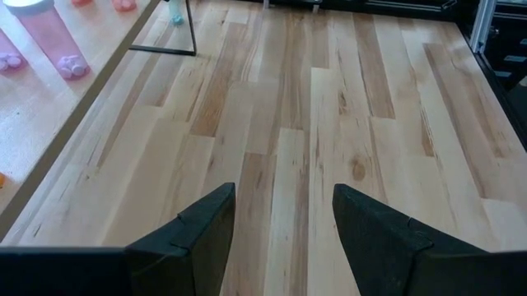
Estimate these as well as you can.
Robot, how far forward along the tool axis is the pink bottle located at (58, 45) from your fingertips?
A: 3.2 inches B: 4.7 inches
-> B
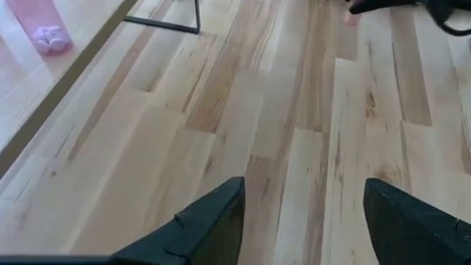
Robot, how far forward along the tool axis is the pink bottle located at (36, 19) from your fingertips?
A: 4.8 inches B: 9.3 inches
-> A
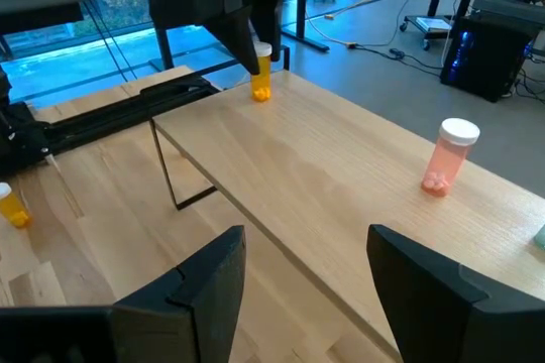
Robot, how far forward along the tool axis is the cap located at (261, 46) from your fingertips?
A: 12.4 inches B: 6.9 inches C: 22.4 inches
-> A
